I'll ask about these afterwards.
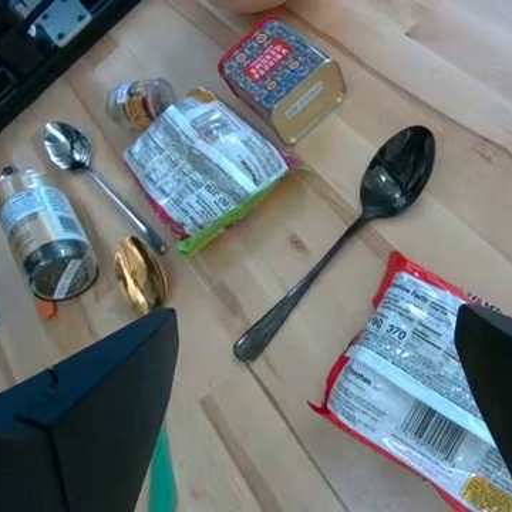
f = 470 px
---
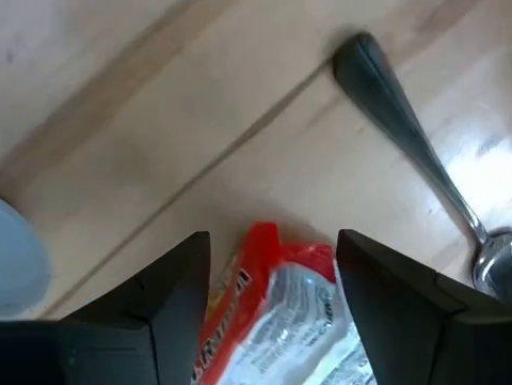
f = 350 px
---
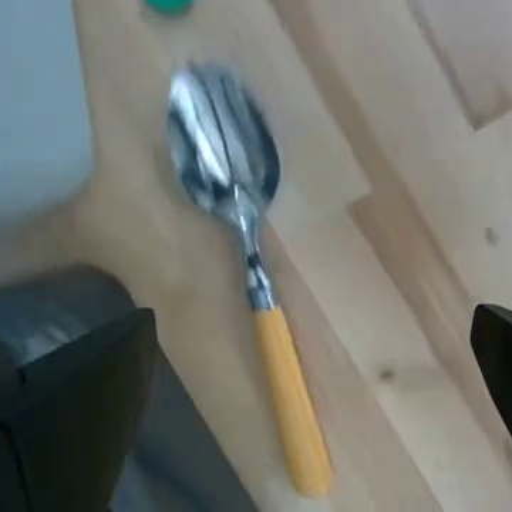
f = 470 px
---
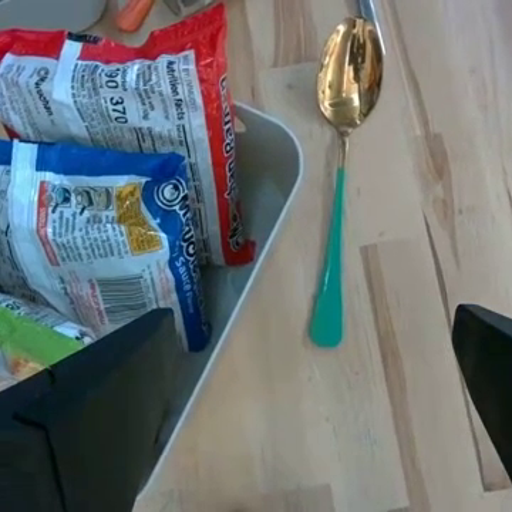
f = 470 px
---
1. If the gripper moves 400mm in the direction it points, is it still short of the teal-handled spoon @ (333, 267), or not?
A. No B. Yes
A. No
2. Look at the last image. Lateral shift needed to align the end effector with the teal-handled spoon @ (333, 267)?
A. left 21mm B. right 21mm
B. right 21mm
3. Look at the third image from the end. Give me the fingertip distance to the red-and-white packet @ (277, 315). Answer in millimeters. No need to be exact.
21mm
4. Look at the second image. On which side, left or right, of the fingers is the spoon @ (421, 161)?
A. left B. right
B. right
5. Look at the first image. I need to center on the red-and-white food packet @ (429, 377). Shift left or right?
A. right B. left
A. right
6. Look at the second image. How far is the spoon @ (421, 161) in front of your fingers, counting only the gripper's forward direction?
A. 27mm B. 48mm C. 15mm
B. 48mm
